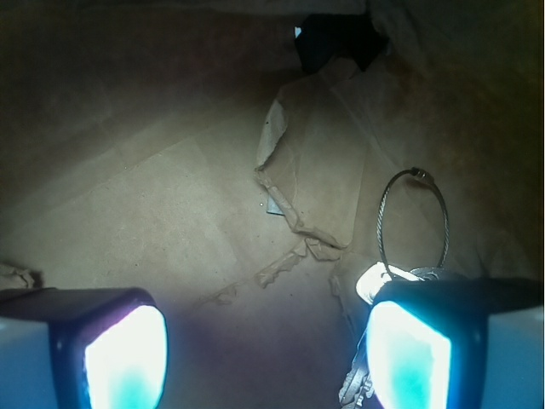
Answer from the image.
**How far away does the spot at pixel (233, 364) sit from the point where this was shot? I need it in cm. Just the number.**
10.5

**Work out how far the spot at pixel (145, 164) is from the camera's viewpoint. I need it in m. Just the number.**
0.117

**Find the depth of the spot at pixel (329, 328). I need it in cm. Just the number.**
11.2

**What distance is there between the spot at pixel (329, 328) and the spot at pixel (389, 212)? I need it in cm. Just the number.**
5.6

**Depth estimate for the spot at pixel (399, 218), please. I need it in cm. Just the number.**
12.3

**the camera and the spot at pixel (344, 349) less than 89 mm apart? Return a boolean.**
false

